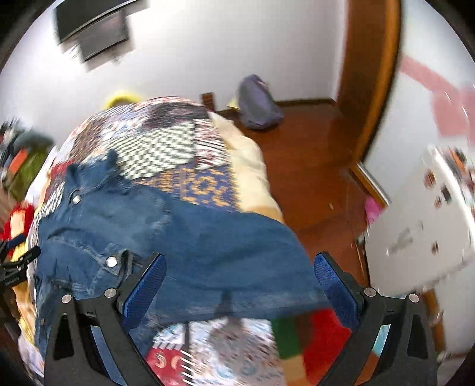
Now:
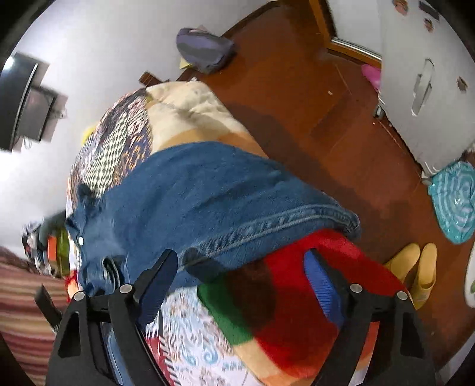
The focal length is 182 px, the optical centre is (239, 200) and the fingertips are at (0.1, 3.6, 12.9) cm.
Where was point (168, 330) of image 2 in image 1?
[200, 348]
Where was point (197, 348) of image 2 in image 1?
[237, 363]
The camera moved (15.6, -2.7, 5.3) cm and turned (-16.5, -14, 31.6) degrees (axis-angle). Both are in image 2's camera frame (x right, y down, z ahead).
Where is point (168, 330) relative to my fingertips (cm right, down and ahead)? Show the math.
Match in image 1: (200, 348)
Lens distortion: too large to triangulate
Depth ≈ 14.5 cm
Right of the camera ≈ -7.5 cm
Down from the camera ≈ 13.6 cm
From the fingertips = (right, down, depth) - fingertips = (-7.5, 13.6, 14.5) - (0.1, 3.6, 12.9) = (-7.6, 10.0, 1.6) cm
Between the fingers? no
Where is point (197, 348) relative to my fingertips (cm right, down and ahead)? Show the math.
Match in image 1: (237, 363)
Lens distortion: too large to triangulate
Depth ≈ 11.6 cm
Right of the camera ≈ -3.7 cm
Down from the camera ≈ 12.7 cm
From the fingertips = (right, down, depth) - fingertips = (-3.7, 12.7, 11.6) - (0.1, 3.6, 12.9) = (-3.8, 9.1, -1.3) cm
Between the fingers? no
